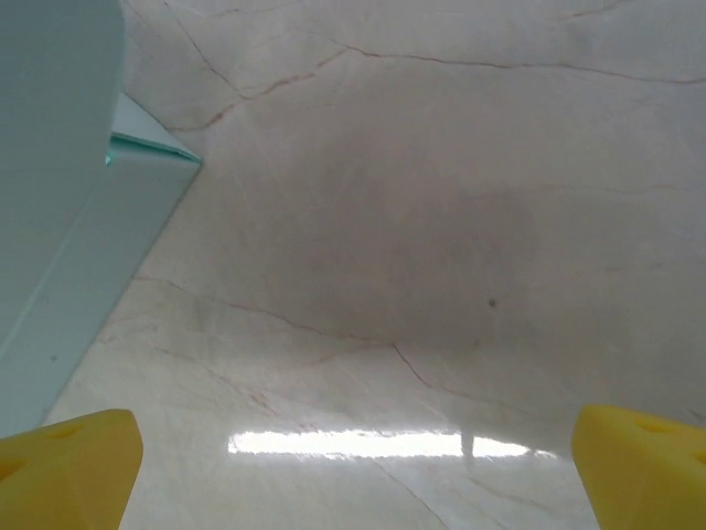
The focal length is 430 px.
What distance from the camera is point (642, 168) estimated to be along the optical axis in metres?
0.106

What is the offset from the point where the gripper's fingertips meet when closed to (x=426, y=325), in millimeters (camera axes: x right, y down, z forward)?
(21, -18, 31)

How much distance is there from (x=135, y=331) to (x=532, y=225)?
134 mm

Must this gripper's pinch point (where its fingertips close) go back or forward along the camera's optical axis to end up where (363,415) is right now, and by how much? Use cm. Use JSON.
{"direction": "forward", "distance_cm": 3.9}

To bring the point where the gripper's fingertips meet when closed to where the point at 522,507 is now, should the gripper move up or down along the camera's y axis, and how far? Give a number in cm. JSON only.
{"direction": "down", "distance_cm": 3.3}

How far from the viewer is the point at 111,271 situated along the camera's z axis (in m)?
0.138

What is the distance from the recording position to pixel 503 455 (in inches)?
4.78

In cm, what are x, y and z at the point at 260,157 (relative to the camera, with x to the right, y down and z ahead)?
(-2.7, -3.4, 13.4)

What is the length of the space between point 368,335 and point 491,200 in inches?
2.03

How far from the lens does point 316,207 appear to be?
0.427 ft

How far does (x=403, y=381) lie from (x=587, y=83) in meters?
0.093

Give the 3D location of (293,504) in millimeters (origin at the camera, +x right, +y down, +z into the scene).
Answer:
(-18, 78, 141)

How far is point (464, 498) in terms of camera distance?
0.125 metres

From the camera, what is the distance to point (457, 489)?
0.126 metres

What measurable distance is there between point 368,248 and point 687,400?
9.0 centimetres

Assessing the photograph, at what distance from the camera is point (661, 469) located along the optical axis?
68 millimetres

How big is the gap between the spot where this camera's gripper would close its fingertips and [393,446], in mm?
43

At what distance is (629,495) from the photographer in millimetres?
76

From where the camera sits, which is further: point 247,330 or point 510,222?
point 247,330

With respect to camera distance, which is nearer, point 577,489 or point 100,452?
point 100,452

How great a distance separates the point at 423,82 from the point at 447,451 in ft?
0.344

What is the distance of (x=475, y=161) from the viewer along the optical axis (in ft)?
0.384

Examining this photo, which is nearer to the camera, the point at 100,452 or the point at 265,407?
the point at 100,452

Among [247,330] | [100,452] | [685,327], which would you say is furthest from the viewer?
[247,330]

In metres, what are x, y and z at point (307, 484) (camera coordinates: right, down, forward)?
(-0.013, 0.070, 0.139)

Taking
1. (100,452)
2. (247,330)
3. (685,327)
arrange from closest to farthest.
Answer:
1. (100,452)
2. (685,327)
3. (247,330)

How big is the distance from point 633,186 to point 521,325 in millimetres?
45
